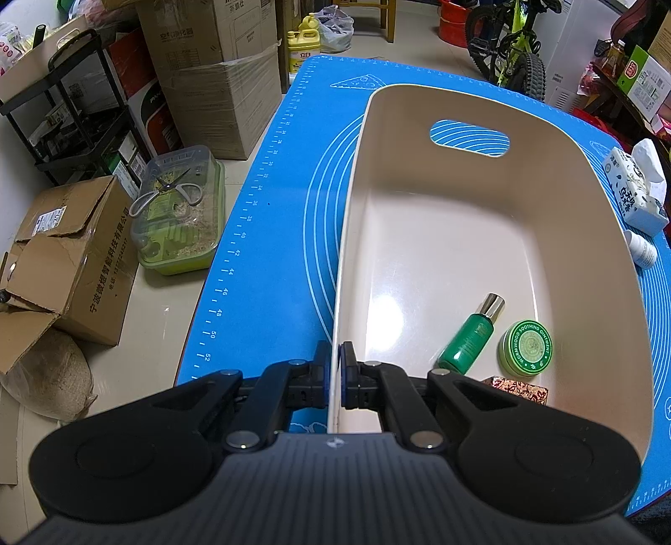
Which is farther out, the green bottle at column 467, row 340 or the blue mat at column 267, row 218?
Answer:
the blue mat
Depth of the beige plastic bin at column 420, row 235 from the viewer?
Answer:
11.4 inches
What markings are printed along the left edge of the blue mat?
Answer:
A ruler-like scale with white numbers and tick marks is printed along the left edge of the blue mat.
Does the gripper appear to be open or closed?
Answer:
The gripper appears to be closed or very nearly closed, with its two fingers close together at the wall of the bin.
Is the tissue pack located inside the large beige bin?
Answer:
No, the tissue pack is outside the bin, on the right side of the table.
